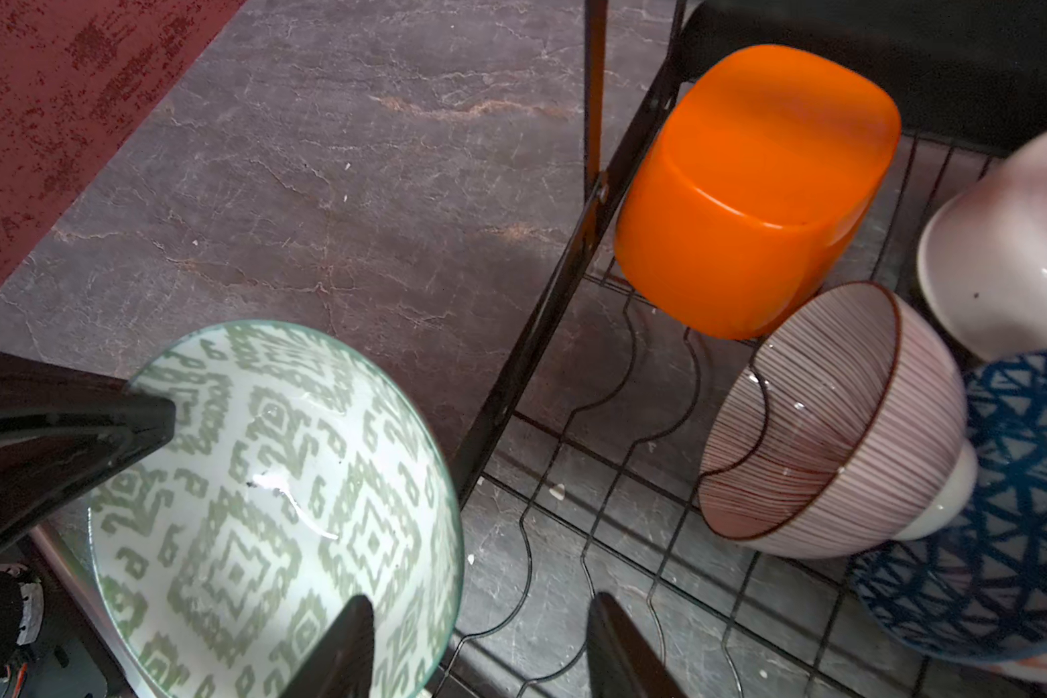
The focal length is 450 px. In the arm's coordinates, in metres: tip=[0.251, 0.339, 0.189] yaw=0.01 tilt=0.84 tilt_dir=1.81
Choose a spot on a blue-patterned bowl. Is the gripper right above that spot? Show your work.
Blue-patterned bowl: pixel (993, 592)
Spot straight below the gripper: (549, 575)
Offset right in the picture ≈ 0.184 m
Offset up in the picture ≈ 0.000 m
Picture right, in the arm's axes = (cos(yaw), sin(yaw)) = (cos(0.01), sin(0.01)) = (1.000, 0.010)
Picture up, in the arm's axes = (-sin(yaw), cos(yaw)) = (-0.010, 1.000)
Move = offset right * picture right + offset up * picture up = 0.184 * (1.000, 0.010) + 0.000 * (-0.010, 1.000) = (0.184, 0.002) m
Goal = tip + move = (0.251, 0.339) + (0.184, 0.002) = (0.435, 0.341) m
Length of the move = sqrt(0.184^2 + 0.002^2) = 0.184 m
Lined up (within 0.02 m)? 0.184 >= 0.02, so no
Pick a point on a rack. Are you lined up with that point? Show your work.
Rack: pixel (577, 458)
Spot straight below the gripper: (549, 575)
Offset right in the picture ≈ 0.019 m
Offset up in the picture ≈ 0.061 m
Picture right, in the arm's axes = (cos(yaw), sin(yaw)) = (cos(0.01), sin(0.01)) = (1.000, 0.010)
Picture up, in the arm's axes = (-sin(yaw), cos(yaw)) = (-0.010, 1.000)
Move = offset right * picture right + offset up * picture up = 0.019 * (1.000, 0.010) + 0.061 * (-0.010, 1.000) = (0.018, 0.061) m
Goal = tip + move = (0.251, 0.339) + (0.018, 0.061) = (0.269, 0.400) m
Length of the move = sqrt(0.018^2 + 0.061^2) = 0.064 m
Lined up (within 0.02 m)? 0.064 >= 0.02, so no
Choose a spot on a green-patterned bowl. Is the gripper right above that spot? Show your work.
Green-patterned bowl: pixel (291, 508)
Spot straight below the gripper: (549, 575)
Offset right in the picture ≈ -0.088 m
Offset up in the picture ≈ 0.027 m
Picture right, in the arm's axes = (cos(yaw), sin(yaw)) = (cos(0.01), sin(0.01)) = (1.000, 0.010)
Picture up, in the arm's axes = (-sin(yaw), cos(yaw)) = (-0.010, 1.000)
Move = offset right * picture right + offset up * picture up = -0.088 * (1.000, 0.010) + 0.027 * (-0.010, 1.000) = (-0.088, 0.026) m
Goal = tip + move = (0.251, 0.339) + (-0.088, 0.026) = (0.163, 0.365) m
Length of the move = sqrt((-0.088)^2 + 0.026^2) = 0.092 m
Lined up (within 0.02 m)? 0.092 >= 0.02, so no
